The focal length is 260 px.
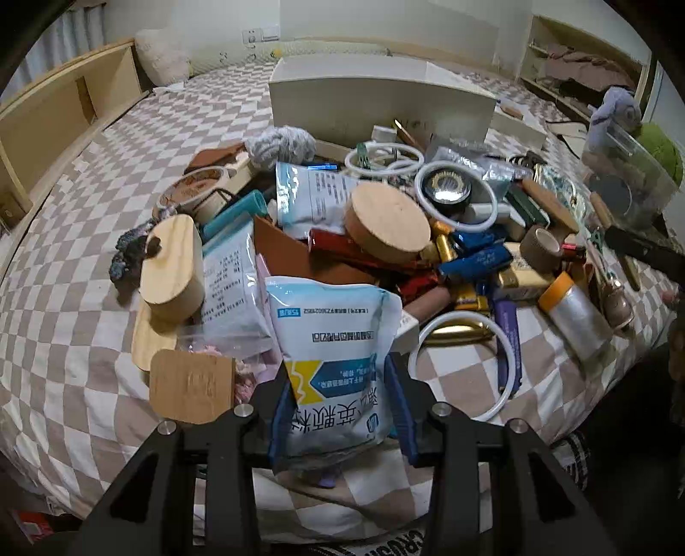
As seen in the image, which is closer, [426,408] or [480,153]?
[426,408]

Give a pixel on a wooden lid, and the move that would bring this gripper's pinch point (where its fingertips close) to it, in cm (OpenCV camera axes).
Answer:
(387,223), offset (3.2, -8.2, 4.1)

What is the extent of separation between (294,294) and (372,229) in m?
0.080

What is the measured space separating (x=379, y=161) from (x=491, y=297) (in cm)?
18.3

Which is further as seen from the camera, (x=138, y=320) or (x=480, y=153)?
(x=480, y=153)

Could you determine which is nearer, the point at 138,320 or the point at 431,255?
the point at 138,320

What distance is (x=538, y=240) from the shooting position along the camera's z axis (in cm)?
18.0

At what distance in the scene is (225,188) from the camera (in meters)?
0.209

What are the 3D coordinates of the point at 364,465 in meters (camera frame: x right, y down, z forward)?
(0.015, 0.104, 0.135)

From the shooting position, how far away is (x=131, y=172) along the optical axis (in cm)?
30.1

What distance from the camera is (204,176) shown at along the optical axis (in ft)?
0.868

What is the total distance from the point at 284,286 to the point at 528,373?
194mm

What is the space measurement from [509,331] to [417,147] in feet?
0.738

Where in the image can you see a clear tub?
(629, 180)

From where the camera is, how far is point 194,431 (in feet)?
0.224

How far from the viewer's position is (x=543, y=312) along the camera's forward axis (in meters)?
0.193

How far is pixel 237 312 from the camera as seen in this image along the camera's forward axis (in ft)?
0.486

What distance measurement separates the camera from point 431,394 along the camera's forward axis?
0.283 feet

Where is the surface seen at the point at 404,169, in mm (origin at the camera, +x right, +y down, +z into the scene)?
(60, -115, 219)
